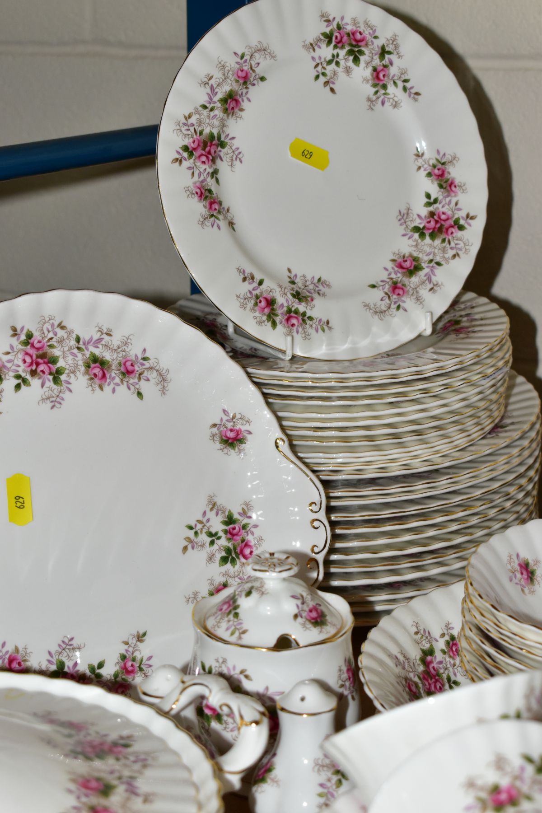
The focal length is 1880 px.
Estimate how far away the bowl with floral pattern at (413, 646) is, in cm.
101.5
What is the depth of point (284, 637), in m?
0.956
